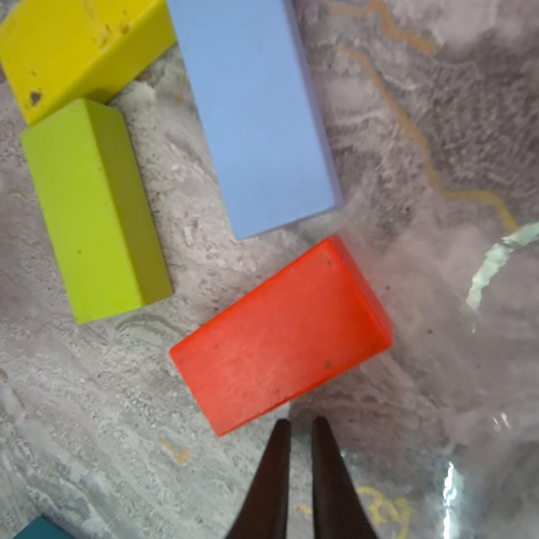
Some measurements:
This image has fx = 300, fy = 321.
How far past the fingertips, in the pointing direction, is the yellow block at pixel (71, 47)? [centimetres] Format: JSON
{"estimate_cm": 4.0}

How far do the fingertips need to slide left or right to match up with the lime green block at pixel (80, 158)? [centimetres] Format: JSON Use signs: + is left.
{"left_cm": 6.6}

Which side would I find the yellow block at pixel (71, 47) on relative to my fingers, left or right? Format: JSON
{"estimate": "left"}

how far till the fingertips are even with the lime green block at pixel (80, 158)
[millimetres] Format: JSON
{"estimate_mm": 31}

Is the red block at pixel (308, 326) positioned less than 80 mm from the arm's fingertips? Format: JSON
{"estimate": true}

